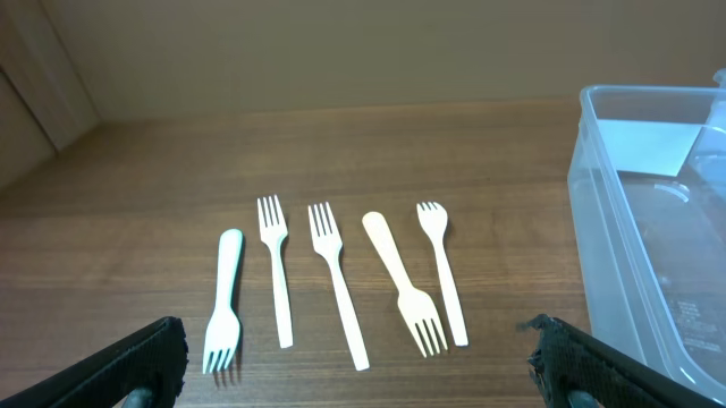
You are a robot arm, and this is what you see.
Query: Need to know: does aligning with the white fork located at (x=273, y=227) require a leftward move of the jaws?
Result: yes
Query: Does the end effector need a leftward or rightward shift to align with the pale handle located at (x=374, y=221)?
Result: The answer is right.
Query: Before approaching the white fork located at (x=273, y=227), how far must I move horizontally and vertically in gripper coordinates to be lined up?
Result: To line the gripper up with the white fork located at (x=273, y=227) in its own frame, it should move 0.092 m left and 0.115 m down.
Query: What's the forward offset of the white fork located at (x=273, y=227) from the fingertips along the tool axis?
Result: The white fork located at (x=273, y=227) is 0.258 m ahead.
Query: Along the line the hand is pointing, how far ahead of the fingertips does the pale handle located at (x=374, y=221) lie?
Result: Something like 0.255 m.
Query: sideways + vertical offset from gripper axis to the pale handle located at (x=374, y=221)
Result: The alignment correction needed for the pale handle located at (x=374, y=221) in the gripper's frame is 0.011 m right and 0.106 m down.
